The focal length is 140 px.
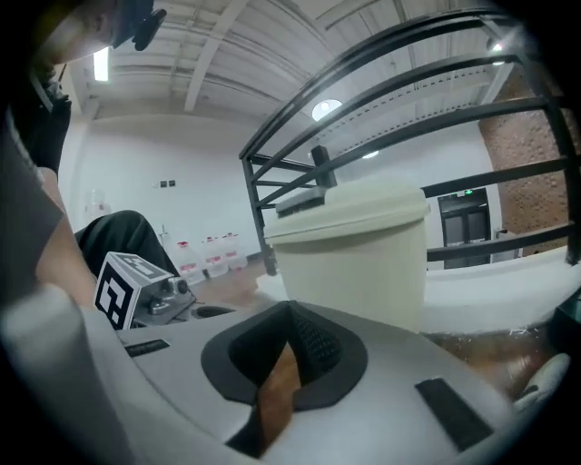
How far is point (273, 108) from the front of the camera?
256.0cm

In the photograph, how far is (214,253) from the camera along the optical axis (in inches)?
71.72

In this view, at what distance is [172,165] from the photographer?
1.630 m

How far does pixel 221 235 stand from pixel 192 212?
0.558 m

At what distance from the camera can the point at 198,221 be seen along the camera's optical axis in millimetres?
1821

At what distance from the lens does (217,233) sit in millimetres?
1963

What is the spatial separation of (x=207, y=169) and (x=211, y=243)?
126.0 centimetres

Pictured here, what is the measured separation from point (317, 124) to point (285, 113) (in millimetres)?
225

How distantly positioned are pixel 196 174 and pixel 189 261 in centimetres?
135.2

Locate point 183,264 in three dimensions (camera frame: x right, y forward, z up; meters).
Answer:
(-1.401, 1.520, -0.436)

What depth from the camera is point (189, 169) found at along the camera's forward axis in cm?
180.7

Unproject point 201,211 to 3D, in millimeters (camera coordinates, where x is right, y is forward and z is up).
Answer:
(-1349, 1878, 312)

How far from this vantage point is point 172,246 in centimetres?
153.1

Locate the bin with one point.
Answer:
(353, 255)

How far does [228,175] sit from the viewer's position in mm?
2220
